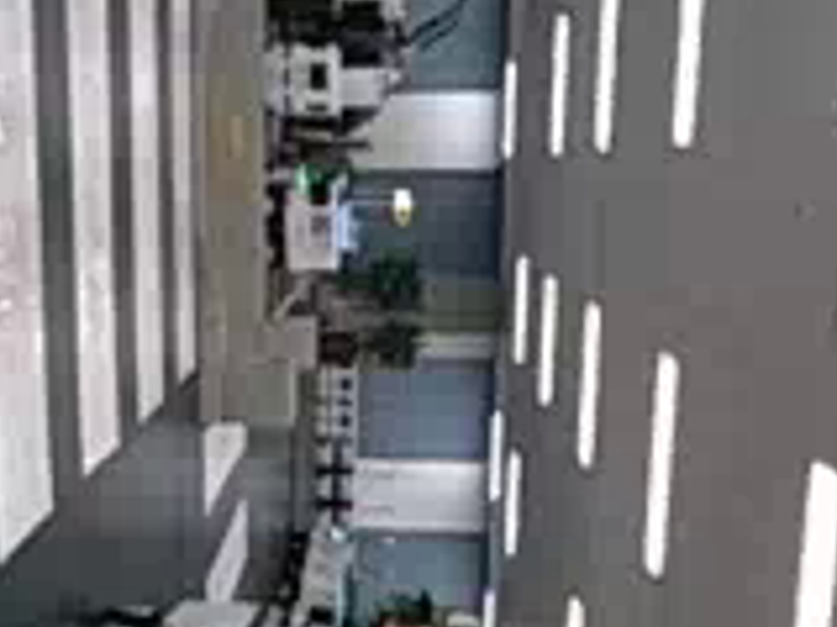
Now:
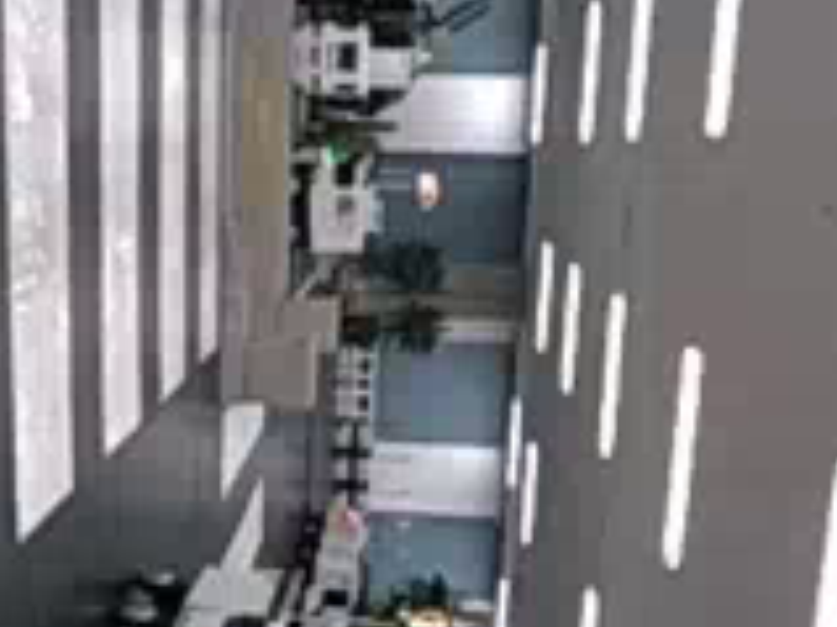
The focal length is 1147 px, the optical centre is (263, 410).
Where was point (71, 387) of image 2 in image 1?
[47, 408]
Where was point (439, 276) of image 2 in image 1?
[417, 292]
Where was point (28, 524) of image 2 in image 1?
[8, 546]
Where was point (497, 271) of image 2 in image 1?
[475, 286]
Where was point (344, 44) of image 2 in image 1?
[315, 64]
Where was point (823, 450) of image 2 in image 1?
[800, 454]
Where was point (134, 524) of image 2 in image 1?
[115, 545]
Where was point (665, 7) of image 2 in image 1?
[630, 20]
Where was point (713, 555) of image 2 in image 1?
[695, 562]
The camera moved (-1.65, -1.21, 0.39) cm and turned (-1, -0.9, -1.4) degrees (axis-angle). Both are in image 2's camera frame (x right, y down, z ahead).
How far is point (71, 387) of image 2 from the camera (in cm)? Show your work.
Match in image 1: (47, 408)
Lens distortion: small
With the camera's turn undone = (47, 408) rotated by (1, 0.9, 1.4) degrees = (66, 383)
Shift in x = 66 - 71 = -5 px, too small to triangulate
Estimated depth ~ 372.7 cm
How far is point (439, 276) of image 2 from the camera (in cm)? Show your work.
Match in image 1: (417, 292)
Lens distortion: small
With the camera's turn undone = (417, 292) rotated by (1, 0.9, 1.4) degrees = (439, 275)
Shift in y = 275 - 276 = -1 px, too small to triangulate
Estimated depth ~ 1149.5 cm
